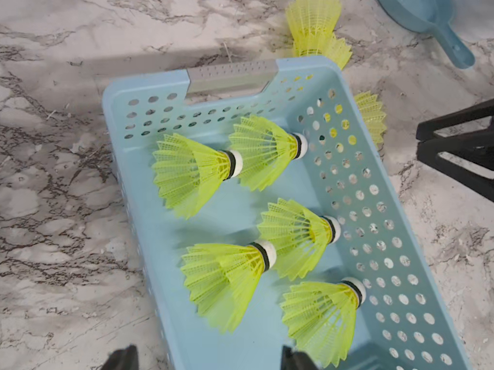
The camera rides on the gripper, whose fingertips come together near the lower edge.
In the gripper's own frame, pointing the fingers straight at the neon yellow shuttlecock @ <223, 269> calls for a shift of 1.2 centimetres right and 7.7 centimetres down.
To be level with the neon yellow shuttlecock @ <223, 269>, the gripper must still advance 12.5 centimetres.
